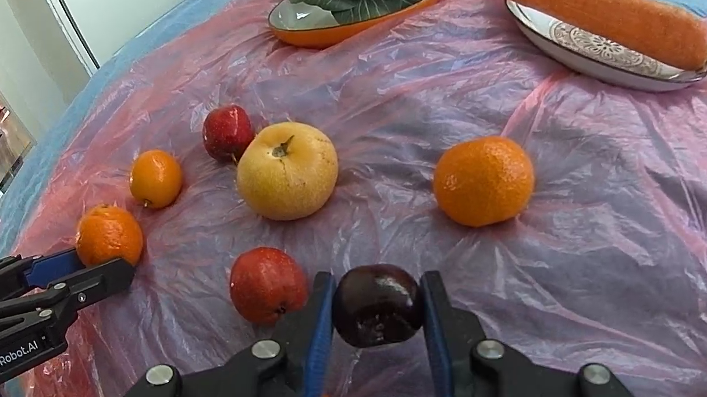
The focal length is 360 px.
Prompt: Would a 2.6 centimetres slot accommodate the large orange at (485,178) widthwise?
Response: no

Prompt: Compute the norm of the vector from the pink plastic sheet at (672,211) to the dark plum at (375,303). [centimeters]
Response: around 14.2 centimetres

